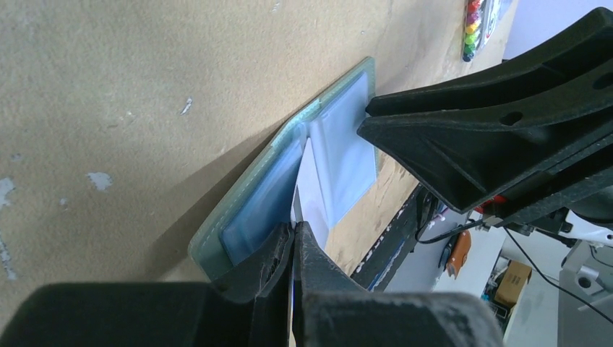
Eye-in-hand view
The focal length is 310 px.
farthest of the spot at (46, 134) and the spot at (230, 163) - The spot at (230, 163).
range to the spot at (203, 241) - 13 cm.
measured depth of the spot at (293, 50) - 14 cm.
